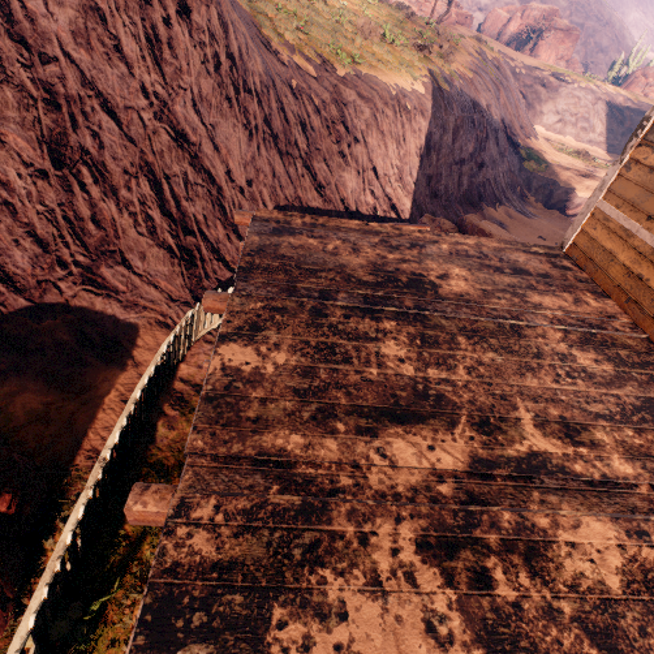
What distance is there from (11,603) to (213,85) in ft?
32.8

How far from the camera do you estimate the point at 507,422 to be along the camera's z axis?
3.19 meters

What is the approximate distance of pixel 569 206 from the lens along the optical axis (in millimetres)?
24102

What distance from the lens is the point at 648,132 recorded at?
487 centimetres

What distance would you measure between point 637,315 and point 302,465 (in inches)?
167

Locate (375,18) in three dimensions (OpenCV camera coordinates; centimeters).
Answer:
(239, -1504, 1946)

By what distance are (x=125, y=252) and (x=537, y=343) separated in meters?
7.91

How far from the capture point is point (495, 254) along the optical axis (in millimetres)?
5483

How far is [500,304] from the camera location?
4.52 metres

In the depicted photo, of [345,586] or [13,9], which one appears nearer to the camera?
[345,586]

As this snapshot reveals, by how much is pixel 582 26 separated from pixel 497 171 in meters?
62.4

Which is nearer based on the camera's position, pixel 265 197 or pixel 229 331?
pixel 229 331

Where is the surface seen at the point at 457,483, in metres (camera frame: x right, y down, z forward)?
(0.84, 1.00, 2.73)

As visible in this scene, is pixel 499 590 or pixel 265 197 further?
pixel 265 197

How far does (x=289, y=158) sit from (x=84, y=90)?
5176 millimetres

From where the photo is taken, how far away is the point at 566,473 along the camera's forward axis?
115 inches

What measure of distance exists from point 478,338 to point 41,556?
5603 millimetres

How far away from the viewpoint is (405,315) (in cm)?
410

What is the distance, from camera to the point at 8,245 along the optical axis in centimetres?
749

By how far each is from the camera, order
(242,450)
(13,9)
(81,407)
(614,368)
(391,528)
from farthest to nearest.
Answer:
(13,9), (81,407), (614,368), (242,450), (391,528)

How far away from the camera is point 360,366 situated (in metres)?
3.42

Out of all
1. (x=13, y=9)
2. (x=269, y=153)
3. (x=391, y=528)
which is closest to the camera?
(x=391, y=528)

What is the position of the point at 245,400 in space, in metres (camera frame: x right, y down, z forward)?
(-0.57, 0.51, 2.97)
